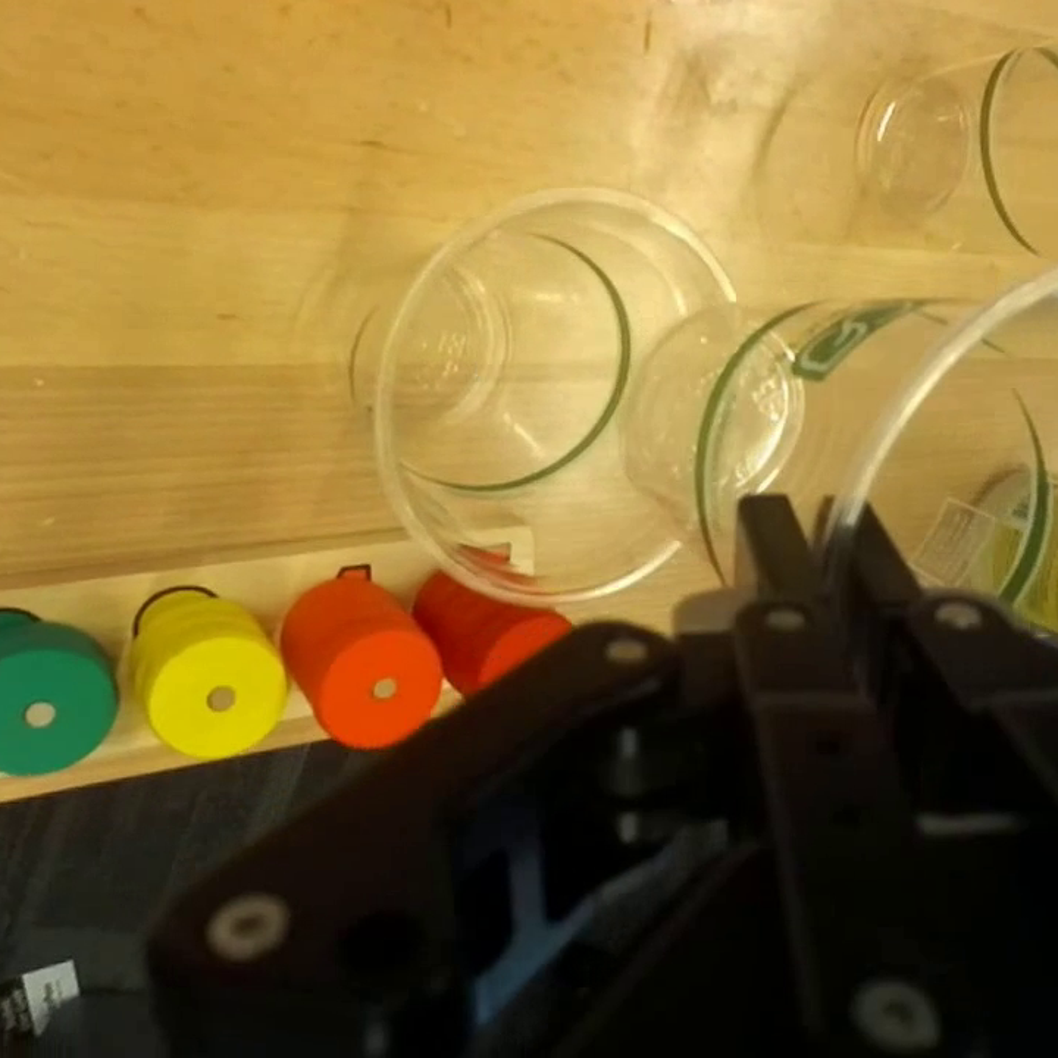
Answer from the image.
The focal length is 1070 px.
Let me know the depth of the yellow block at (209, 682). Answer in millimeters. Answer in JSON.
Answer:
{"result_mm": 283}
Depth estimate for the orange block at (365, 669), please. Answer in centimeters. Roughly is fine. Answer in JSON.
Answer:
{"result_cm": 29}
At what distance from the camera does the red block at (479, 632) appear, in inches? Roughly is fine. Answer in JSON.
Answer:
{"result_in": 12}
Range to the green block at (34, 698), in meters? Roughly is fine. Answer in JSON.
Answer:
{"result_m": 0.27}
